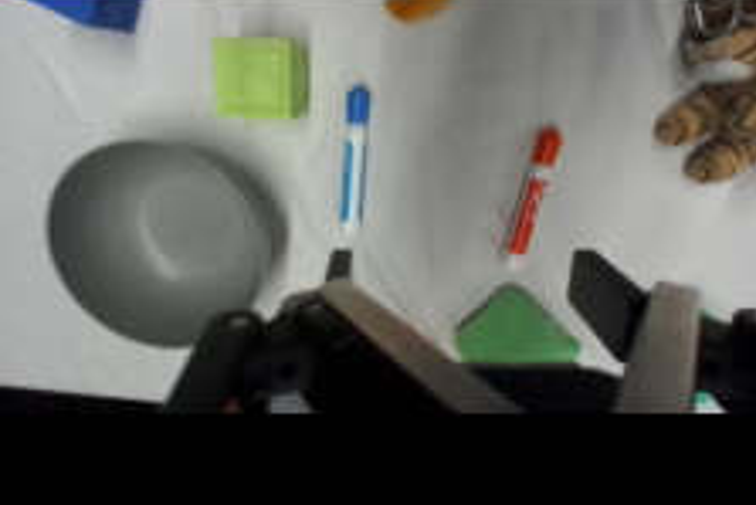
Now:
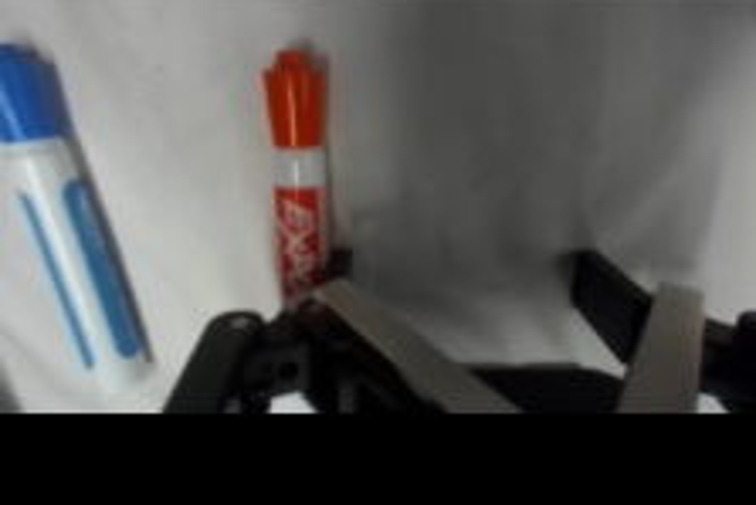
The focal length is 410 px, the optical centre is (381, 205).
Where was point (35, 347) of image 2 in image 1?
[310, 209]
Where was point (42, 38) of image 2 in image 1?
[369, 87]
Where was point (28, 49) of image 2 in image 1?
[362, 89]
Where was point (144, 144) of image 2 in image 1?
[393, 134]
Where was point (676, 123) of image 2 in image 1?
[601, 173]
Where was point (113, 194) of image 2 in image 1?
[372, 151]
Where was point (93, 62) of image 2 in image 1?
[385, 100]
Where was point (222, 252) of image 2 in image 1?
[408, 185]
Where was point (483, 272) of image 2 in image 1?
[513, 217]
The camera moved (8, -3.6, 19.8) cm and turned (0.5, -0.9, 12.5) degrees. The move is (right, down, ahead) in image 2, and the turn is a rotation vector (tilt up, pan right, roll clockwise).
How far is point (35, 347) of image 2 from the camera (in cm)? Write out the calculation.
In image 1: (310, 209)
Lens distortion: small
With the camera's turn undone = (310, 209) rotated by (-0.5, 0.9, -12.5) degrees = (319, 227)
Shift in x = 319 − 35 = 284 px
Pixels from centre = 319 − 381 = -62 px
Depth = (focal length × move right − pixels from centre × move ahead) ÷ shift = (410 × 8 − (-62) × 19.8) ÷ 284 = (3280 − (-1227.6)) ÷ 284 = 4507.6 ÷ 284 = 15.9 cm
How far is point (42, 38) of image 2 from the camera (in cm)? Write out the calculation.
In image 1: (369, 87)
Lens distortion: small
With the camera's turn undone = (369, 87) rotated by (-0.5, 0.9, -12.5) degrees = (351, 96)
Shift in x = 351 − 42 = 309 px
Pixels from centre = 351 − 381 = -30 px
Depth = (focal length × move right − pixels from centre × move ahead) ÷ shift = (410 × 8 − (-30) × 19.8) ÷ 309 = (3280 − (-594)) ÷ 309 = 3874 ÷ 309 = 12.5 cm
